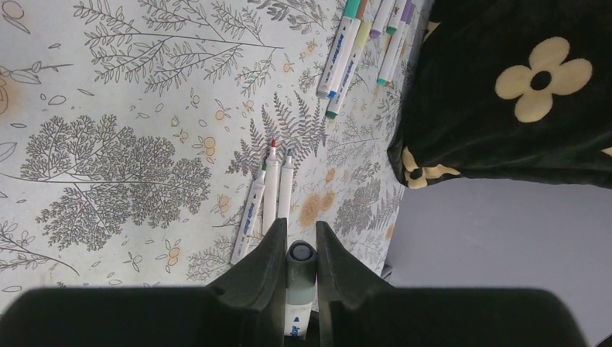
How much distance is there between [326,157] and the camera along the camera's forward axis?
430 mm

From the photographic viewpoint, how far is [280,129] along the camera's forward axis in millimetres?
341

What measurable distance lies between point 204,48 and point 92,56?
7.7cm

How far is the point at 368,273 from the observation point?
8.5 centimetres

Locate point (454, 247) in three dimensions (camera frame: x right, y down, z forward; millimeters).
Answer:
(340, 170, 753)

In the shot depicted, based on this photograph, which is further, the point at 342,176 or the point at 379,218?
the point at 379,218

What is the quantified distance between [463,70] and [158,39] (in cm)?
44.4

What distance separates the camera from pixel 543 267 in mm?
655

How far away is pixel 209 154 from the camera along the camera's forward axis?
0.908 ft

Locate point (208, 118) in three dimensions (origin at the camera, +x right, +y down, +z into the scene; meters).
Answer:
(-0.077, -0.044, 0.266)

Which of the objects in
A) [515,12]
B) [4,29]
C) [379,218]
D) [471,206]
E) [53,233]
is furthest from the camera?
[471,206]

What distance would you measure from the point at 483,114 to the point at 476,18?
5.61 inches

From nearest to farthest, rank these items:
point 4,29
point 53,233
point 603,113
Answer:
point 4,29, point 53,233, point 603,113

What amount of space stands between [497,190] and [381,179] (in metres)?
0.27

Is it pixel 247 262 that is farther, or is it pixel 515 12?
pixel 515 12

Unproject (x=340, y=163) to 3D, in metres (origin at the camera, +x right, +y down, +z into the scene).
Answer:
(0.048, -0.013, 0.463)

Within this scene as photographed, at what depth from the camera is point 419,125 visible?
558 mm

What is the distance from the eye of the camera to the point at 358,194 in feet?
1.78

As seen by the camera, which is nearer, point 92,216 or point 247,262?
point 247,262

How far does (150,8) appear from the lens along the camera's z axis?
8.17 inches

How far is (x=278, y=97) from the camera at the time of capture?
32.4 cm

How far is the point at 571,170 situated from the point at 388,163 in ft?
0.92
